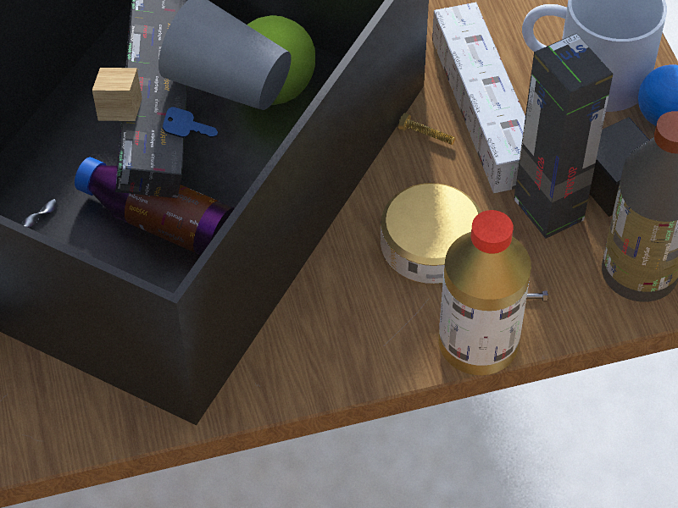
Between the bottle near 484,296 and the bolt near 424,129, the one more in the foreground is the bottle.
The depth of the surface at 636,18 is 4.6 ft.
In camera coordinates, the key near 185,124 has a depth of 4.2 ft.
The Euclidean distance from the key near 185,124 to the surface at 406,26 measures 0.7 ft.
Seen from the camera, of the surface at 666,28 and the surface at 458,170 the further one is the surface at 666,28.
